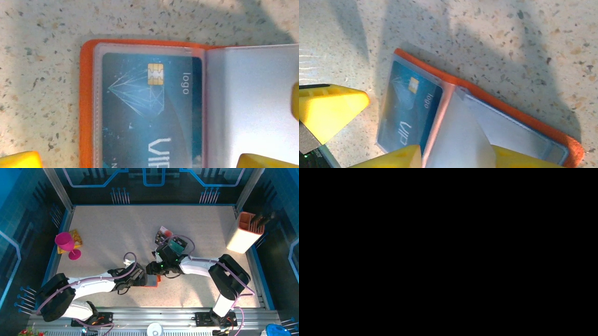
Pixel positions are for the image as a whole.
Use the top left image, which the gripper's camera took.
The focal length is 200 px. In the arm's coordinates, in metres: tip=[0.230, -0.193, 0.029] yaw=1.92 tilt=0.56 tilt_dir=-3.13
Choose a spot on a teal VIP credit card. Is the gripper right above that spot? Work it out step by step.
Teal VIP credit card: pixel (148, 131)
Spot straight below the gripper: (136, 160)
Error right in the picture ≈ 0.006 m
Error up in the picture ≈ 0.014 m
Picture right, in the arm's axes = (cos(yaw), sin(yaw)) = (cos(1.92), sin(1.92)) = (-0.342, 0.940)
Picture up, in the arm's axes = (-sin(yaw), cos(yaw)) = (-0.940, -0.342)
Move = error right · picture right + error up · picture up = 0.006 · (-0.342, 0.940) + 0.014 · (-0.940, -0.342) = (-0.015, 0.001) m
Goal = tip + move = (0.230, -0.193) + (-0.015, 0.001) = (0.215, -0.192) m
Length of the move = √((-0.015)² + 0.001²) = 0.015 m
Lined up (within 0.02 m)? 0.015 < 0.02, so yes
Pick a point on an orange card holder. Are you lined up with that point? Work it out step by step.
Orange card holder: pixel (86, 121)
Spot straight below the gripper: (136, 160)
Error right in the picture ≈ -0.025 m
Error up in the picture ≈ 0.019 m
Picture right, in the arm's axes = (cos(yaw), sin(yaw)) = (cos(1.92), sin(1.92)) = (-0.342, 0.940)
Picture up, in the arm's axes = (-sin(yaw), cos(yaw)) = (-0.940, -0.342)
Move = error right · picture right + error up · picture up = -0.025 · (-0.342, 0.940) + 0.019 · (-0.940, -0.342) = (-0.009, -0.030) m
Goal = tip + move = (0.230, -0.193) + (-0.009, -0.030) = (0.221, -0.223) m
Length of the move = √((-0.009)² + (-0.030)²) = 0.031 m
Lined up (within 0.02 m)? 0.031 ≥ 0.02, so no
